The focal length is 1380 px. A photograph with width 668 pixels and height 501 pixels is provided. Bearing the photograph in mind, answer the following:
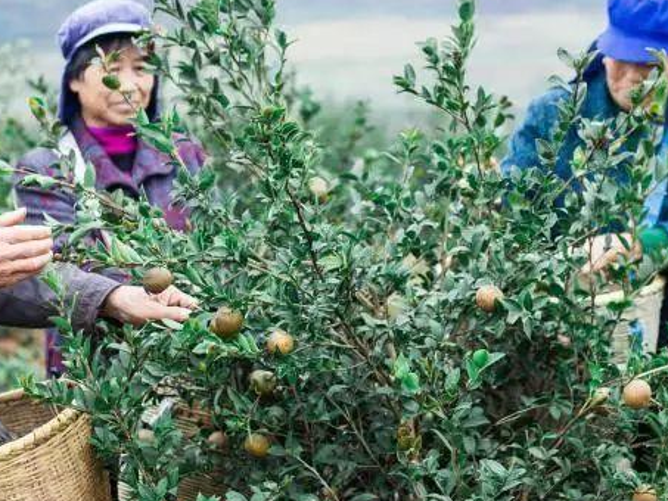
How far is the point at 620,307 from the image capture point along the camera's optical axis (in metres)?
2.33

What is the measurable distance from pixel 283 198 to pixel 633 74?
124 cm

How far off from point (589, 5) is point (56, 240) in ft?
37.9

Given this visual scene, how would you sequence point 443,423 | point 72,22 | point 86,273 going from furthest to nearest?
point 72,22 > point 86,273 > point 443,423

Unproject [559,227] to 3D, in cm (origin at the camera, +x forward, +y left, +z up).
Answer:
(246, -40, 4)

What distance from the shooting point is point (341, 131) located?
6531mm

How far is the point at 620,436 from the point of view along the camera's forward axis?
2408 millimetres

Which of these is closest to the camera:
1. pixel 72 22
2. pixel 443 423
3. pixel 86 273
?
pixel 443 423

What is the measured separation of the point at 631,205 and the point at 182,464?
0.88 meters

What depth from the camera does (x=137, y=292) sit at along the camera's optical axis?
2620mm

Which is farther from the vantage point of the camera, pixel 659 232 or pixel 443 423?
pixel 659 232

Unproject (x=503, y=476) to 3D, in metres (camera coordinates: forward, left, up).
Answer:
(2.15, -0.26, -0.35)

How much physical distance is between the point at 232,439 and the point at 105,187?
91 cm

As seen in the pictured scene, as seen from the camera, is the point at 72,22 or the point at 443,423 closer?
the point at 443,423

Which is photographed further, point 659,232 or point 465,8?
point 659,232

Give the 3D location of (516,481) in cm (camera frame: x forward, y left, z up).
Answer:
(214, -28, -35)

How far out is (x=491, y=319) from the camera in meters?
2.34

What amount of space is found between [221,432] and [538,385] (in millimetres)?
560

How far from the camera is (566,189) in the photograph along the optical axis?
2.55 meters

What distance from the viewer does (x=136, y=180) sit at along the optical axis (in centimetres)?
315

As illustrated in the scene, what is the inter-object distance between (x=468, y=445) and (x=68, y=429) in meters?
0.69

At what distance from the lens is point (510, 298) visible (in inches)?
90.8

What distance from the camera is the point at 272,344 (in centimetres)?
217
